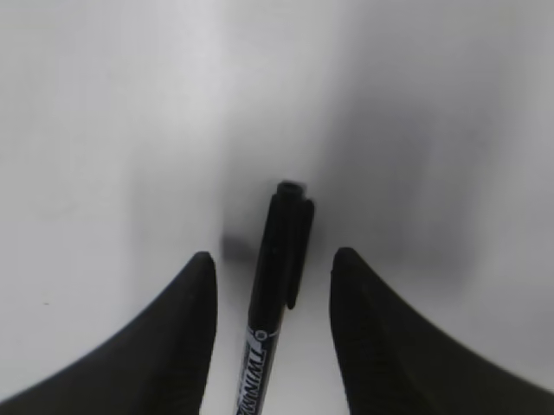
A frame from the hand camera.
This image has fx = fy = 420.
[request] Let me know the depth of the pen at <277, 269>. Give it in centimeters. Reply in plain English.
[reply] Looking through the camera, the pen at <277, 269> is about 12.7cm away.
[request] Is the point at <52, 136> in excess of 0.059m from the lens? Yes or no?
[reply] yes
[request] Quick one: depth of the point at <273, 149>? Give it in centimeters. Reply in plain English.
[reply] The point at <273, 149> appears at a camera distance of 12.3cm.
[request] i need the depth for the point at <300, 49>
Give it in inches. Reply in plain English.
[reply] Looking through the camera, the point at <300, 49> is about 4.4in away.
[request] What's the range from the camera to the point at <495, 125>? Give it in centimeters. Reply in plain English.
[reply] Looking through the camera, the point at <495, 125> is about 11.7cm away.
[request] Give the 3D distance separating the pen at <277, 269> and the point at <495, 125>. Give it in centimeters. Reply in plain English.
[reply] Straight-line distance, the pen at <277, 269> to the point at <495, 125>: 7.3cm.
